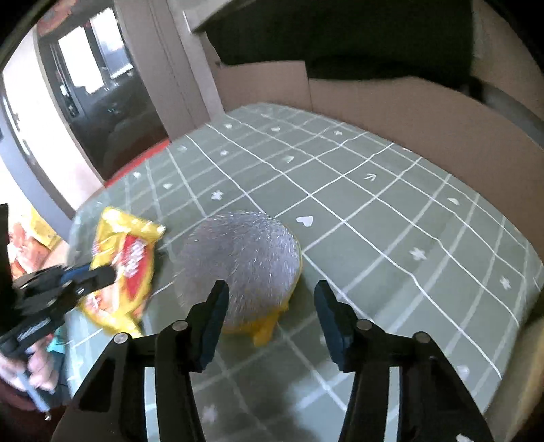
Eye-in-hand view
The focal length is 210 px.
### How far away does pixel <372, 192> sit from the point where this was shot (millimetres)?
193

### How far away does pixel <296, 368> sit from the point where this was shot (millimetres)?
112

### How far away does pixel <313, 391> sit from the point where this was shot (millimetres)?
100

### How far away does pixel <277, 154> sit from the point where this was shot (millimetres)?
265

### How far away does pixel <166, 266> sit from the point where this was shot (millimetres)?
182

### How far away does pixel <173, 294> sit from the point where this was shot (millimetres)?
162

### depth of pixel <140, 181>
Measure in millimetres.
303

